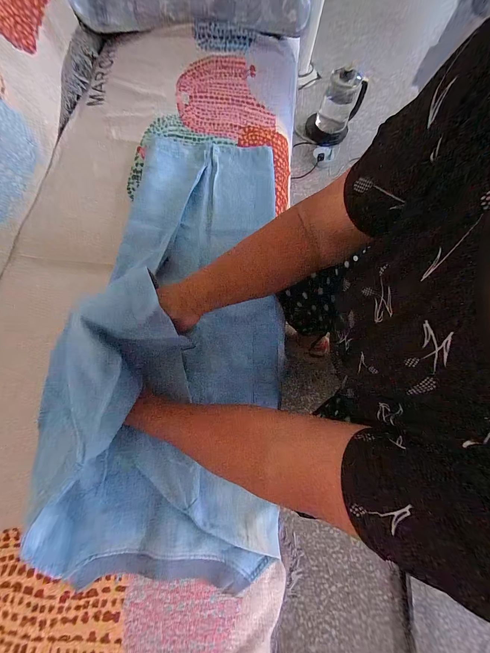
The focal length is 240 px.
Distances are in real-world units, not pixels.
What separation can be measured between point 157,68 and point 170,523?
40.56 inches

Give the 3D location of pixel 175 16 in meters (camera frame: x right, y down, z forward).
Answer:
(-0.191, -0.848, 0.664)

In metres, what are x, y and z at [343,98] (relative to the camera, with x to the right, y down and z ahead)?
(0.411, -0.950, 1.013)

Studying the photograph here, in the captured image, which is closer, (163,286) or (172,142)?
(163,286)

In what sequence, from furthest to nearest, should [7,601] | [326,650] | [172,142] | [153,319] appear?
[326,650] > [172,142] > [7,601] > [153,319]

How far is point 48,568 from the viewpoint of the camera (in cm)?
29.5

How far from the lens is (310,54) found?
1216 mm

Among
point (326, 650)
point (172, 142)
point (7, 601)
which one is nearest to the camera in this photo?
point (7, 601)

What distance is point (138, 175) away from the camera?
546 millimetres

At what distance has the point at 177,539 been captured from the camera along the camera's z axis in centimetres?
30.9

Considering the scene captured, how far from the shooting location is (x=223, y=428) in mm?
289

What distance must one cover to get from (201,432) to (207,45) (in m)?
0.98

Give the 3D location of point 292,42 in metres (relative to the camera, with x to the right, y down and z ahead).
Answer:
(0.135, -0.799, 0.683)

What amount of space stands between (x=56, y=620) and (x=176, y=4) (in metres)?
1.27

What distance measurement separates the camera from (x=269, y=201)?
1.729ft

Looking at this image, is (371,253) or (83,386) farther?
(371,253)

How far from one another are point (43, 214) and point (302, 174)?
3.308 feet

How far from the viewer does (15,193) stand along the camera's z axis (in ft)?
1.72

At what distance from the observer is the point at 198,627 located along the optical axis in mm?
299

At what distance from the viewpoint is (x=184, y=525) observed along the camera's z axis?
312 millimetres

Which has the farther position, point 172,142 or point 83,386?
point 172,142

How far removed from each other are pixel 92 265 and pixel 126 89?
514mm

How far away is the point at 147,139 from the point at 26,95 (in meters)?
0.27
